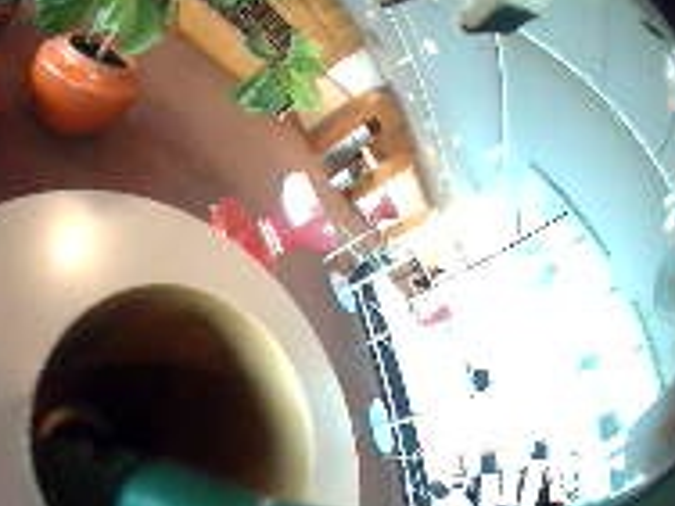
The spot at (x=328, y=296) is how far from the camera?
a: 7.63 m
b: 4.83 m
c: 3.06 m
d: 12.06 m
c
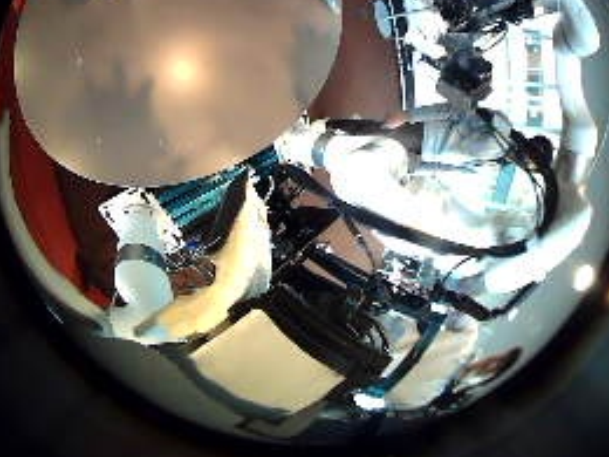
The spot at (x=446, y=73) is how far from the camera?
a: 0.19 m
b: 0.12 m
b
